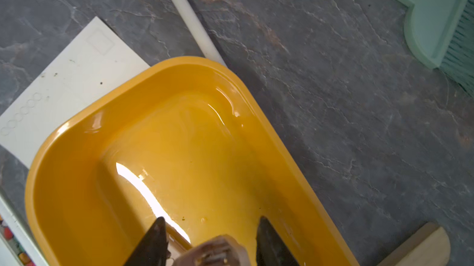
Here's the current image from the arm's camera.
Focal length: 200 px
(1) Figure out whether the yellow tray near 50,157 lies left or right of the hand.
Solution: Left.
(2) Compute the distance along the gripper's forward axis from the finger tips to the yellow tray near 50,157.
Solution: 45 millimeters.
